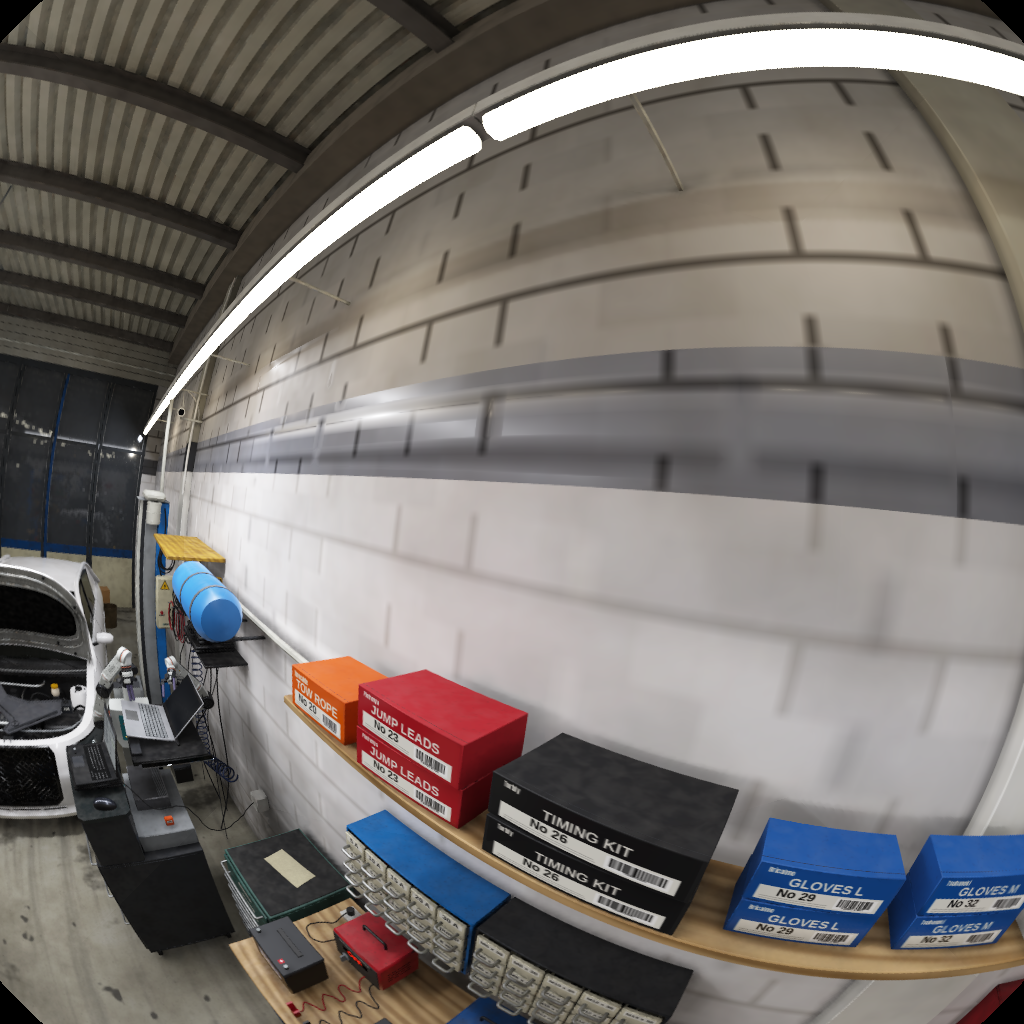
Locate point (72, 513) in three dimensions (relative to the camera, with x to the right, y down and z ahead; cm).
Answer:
(-804.5, 2.7, 461.8)

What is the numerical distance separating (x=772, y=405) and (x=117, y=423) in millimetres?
9245

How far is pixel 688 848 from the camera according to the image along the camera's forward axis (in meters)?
0.388

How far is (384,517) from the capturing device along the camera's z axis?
4.071 ft

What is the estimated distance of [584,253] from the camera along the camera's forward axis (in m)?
0.905

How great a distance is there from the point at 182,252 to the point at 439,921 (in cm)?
590.9

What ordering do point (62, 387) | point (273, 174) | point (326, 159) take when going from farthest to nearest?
point (62, 387) → point (273, 174) → point (326, 159)

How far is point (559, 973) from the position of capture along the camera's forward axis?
545 millimetres

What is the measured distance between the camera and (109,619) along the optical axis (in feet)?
14.732

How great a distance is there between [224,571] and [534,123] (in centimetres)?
281.9

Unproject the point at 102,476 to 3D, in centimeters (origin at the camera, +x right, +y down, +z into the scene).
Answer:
(-761.4, -66.0, 510.7)

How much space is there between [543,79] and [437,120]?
1.654 m

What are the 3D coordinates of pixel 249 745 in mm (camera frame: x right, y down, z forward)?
(-1647, 1465, 1980)

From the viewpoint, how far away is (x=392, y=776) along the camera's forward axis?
712 millimetres

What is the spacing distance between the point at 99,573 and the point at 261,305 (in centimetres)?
698.2

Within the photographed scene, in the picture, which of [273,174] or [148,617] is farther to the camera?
[148,617]

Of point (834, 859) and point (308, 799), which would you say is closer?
point (834, 859)

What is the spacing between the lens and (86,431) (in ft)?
15.507

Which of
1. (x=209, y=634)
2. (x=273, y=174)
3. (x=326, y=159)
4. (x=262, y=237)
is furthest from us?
(x=262, y=237)

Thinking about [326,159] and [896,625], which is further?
[326,159]

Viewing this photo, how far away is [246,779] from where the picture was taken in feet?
6.807

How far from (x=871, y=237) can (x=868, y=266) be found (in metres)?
0.085

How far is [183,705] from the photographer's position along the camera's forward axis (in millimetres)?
1600
